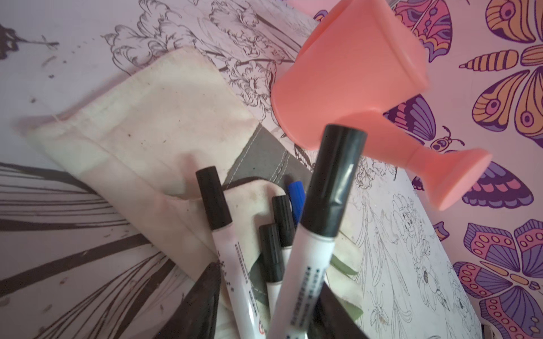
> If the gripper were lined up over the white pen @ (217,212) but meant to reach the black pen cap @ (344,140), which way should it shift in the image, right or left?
right
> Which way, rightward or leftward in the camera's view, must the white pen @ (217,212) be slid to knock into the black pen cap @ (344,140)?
rightward
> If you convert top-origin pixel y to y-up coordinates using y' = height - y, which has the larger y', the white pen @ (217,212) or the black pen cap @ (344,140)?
the black pen cap
